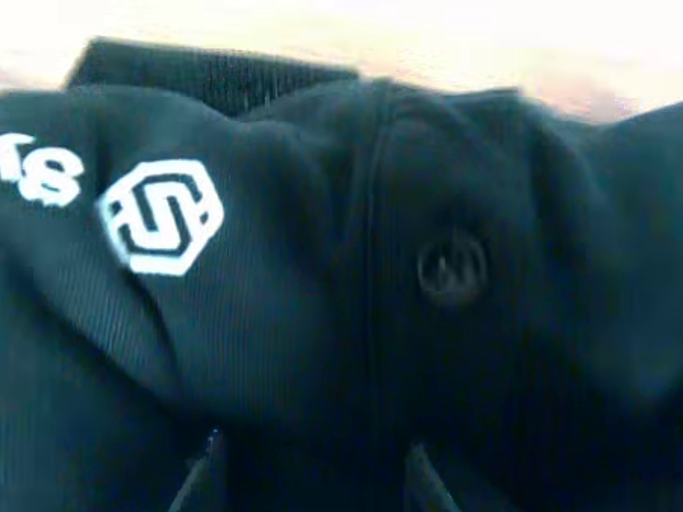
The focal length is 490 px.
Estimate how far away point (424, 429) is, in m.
0.096
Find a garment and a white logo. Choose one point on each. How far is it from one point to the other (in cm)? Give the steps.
Garment: pixel (250, 300), depth ≈ 9.4 cm
White logo: pixel (159, 206), depth ≈ 9.7 cm
Difference in the image plane ≈ 2.6 cm
Depth difference = 9.7 − 9.4 = 0.3 cm
Distance = √(difference in the image plane² + depth difference²) = √(2.6² + 0.3²) = 2.6 cm
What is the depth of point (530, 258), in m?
0.105
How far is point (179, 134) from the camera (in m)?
0.108
